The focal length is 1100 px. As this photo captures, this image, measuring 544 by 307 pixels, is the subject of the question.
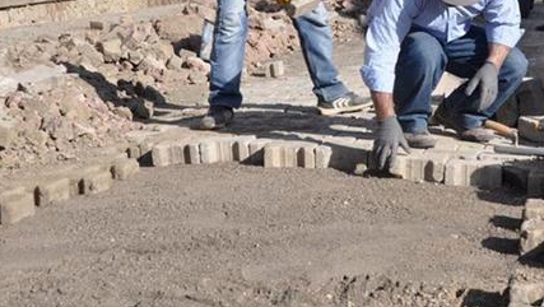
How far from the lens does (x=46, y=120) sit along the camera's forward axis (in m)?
6.07

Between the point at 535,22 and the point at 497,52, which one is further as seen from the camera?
the point at 535,22

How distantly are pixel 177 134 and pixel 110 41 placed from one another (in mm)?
2378

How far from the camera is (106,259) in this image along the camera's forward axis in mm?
4171

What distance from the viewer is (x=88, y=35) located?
8.97 m

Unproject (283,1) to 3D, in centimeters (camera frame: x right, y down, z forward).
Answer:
(6, -82, 598)

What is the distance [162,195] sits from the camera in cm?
510

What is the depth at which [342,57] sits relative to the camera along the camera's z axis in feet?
33.4

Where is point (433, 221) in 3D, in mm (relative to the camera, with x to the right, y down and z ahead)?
(664, 278, 4509)

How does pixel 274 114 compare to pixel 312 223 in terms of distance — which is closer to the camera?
pixel 312 223

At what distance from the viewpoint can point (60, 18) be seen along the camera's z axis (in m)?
10.9

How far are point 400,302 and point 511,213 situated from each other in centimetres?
131

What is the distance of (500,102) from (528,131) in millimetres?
225

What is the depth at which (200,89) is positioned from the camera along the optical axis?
807 cm

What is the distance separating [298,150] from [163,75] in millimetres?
2861

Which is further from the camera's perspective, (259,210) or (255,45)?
(255,45)

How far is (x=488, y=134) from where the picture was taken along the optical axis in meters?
5.63

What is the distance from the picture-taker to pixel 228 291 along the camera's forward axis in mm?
3718

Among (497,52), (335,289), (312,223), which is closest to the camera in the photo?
(335,289)

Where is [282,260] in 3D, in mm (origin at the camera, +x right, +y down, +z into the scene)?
(38, 389, 4041)

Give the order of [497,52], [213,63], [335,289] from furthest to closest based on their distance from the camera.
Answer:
[213,63], [497,52], [335,289]

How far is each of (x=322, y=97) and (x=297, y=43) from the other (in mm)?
4359

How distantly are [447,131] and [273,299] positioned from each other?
2580 millimetres
